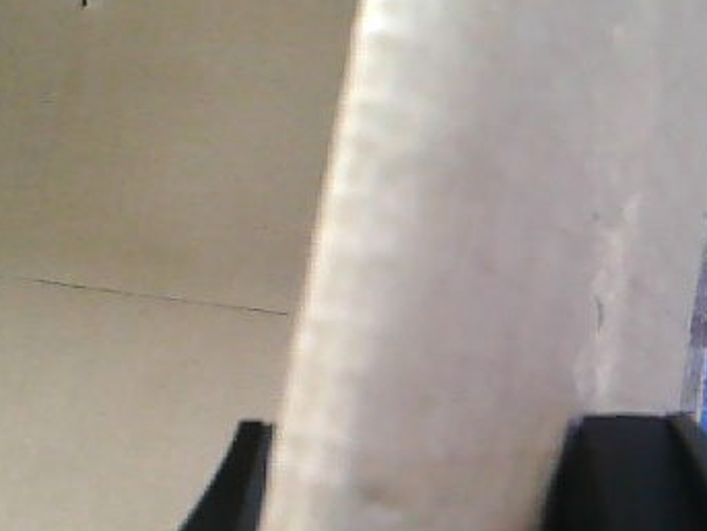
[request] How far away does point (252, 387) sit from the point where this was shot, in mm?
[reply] Depth: 364 mm.
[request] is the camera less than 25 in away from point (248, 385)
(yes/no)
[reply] yes
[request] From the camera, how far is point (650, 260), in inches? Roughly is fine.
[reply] Roughly 6 in.
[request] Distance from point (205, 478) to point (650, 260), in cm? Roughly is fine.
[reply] Estimated: 25 cm.
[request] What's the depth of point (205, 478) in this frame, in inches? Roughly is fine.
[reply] Looks like 14 in.
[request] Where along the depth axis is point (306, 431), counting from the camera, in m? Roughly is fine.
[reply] The camera is 0.07 m from point (306, 431).
